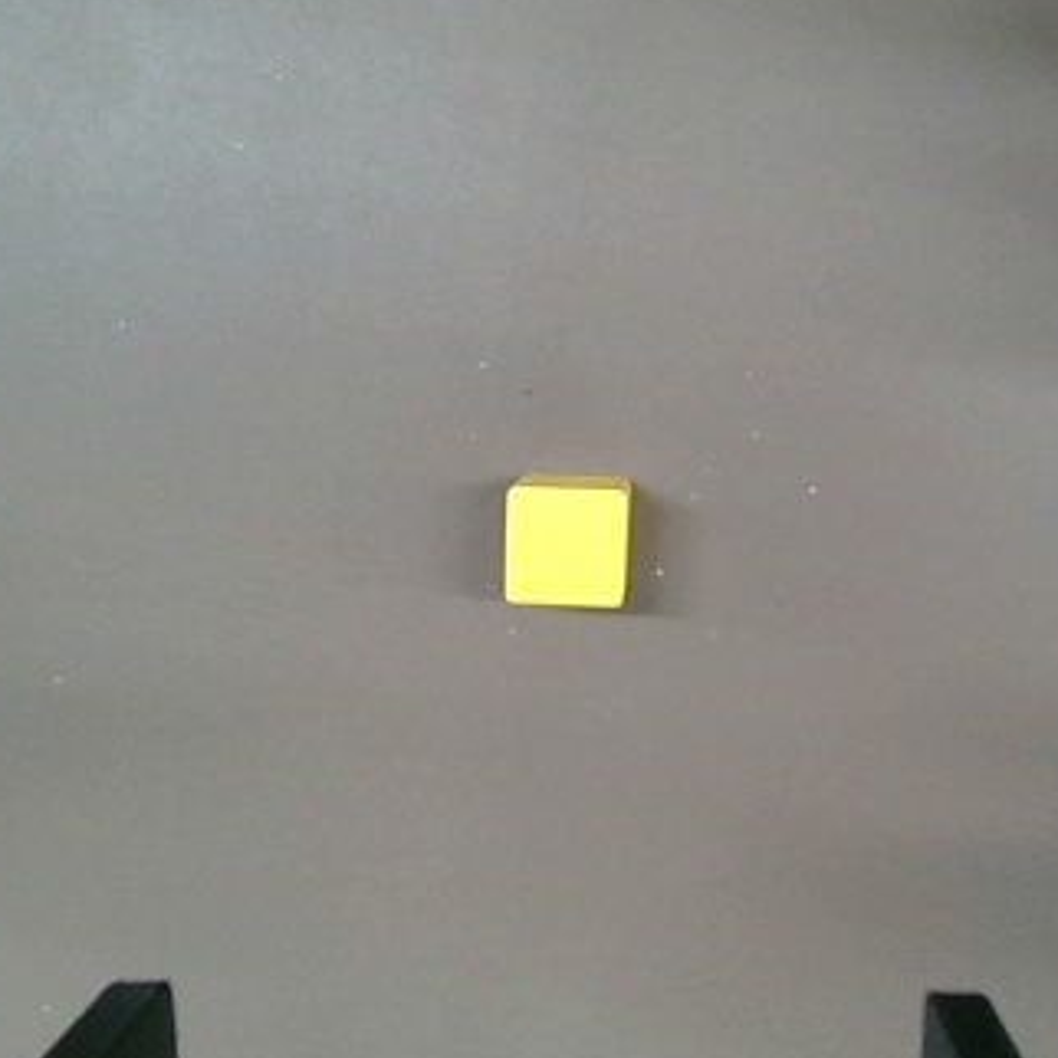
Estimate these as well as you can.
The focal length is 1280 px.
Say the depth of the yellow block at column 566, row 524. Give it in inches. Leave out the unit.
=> 20.6
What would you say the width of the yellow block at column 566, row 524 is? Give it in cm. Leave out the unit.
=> 5.0
